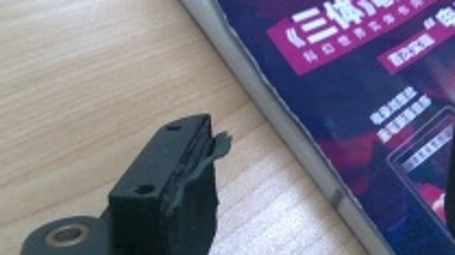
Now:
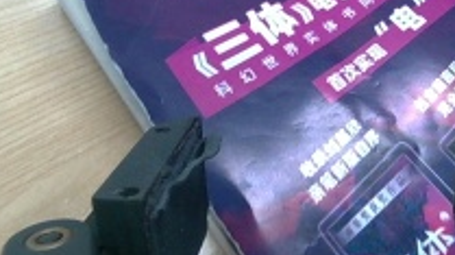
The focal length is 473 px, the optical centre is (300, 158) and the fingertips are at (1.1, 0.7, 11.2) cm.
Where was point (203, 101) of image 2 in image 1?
[296, 63]
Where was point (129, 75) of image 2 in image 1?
[243, 38]
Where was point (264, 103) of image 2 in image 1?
[340, 70]
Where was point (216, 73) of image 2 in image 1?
[304, 44]
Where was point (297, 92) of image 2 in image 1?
[365, 64]
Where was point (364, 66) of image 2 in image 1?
[416, 49]
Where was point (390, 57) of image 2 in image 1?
[437, 45]
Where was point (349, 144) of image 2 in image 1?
[407, 104]
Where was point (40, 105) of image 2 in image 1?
[160, 62]
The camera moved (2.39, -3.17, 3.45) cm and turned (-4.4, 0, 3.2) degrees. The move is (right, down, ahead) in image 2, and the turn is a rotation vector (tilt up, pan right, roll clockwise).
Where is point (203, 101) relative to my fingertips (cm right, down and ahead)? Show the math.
In image 1: (296, 63)
Lens distortion: small
Corrected for the turn = (296, 63) rotated by (4.4, 0, -3.2) degrees = (290, 25)
Disparity in x = 290 - 203 = 87 px
Pixels from centre = 290 - 300 = -10 px
Depth = (focal length × move right - pixels from centre × move ahead) / disparity = (473 × 2.39 - (-10) × 3.45) / 87 = (1130.47 - (-34.5)) / 87 = 1164.97 / 87 = 13.4 cm
Right of the camera = (x - centre x) × depth / focal length = (203 - 300) × 13.4 / 473 = -2.7 cm
Down from the camera = (y - centre y) × depth / focal length = (101 - 158) × 13.4 / 473 = -1.6 cm
Offset = (right, down, depth) - fingertips = (-2.7, -1.6, 13.4) - (1.1, 0.7, 11.2) = (-3.8, -2.3, 2.2) cm
Between the fingers? no
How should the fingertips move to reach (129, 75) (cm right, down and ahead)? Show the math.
In image 1: (243, 38)
Lens distortion: small
Corrected for the turn = (243, 38) rotated by (4.4, 0, -3.2) degrees = (234, 2)
Disparity in x = 234 - 129 = 105 px
Pixels from centre = 234 - 300 = -66 px
Depth = (focal length × move right - pixels from centre × move ahead) / disparity = (473 × 2.39 - (-66) × 3.45) / 105 = (1130.47 - (-227.7)) / 105 = 1358.17 / 105 = 12.9 cm
Right of the camera = (x - centre x) × depth / focal length = (129 - 300) × 12.9 / 473 = -4.7 cm
Down from the camera = (y - centre y) × depth / focal length = (75 - 158) × 12.9 / 473 = -2.3 cm
Offset = (right, down, depth) - fingertips = (-4.7, -2.3, 12.9) - (1.1, 0.7, 11.2) = (-5.8, -3.0, 1.7) cm
Between the fingers? no
